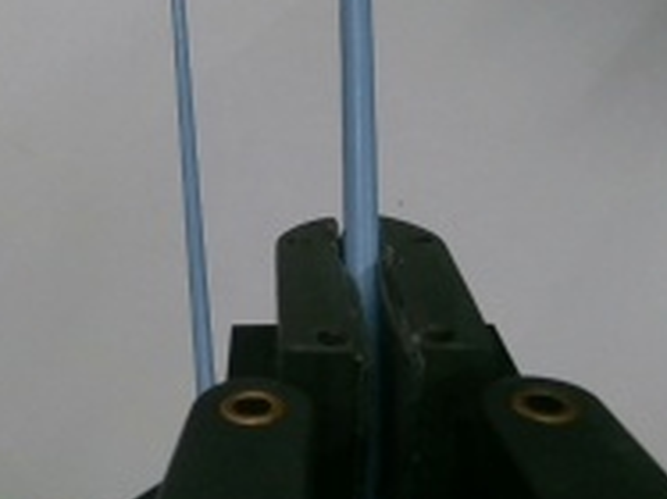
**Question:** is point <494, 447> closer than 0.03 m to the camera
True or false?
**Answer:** False

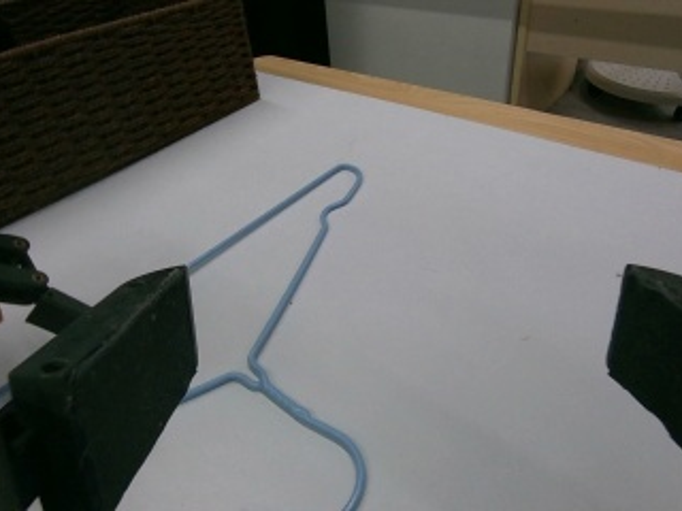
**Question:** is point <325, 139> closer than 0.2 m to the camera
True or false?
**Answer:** False

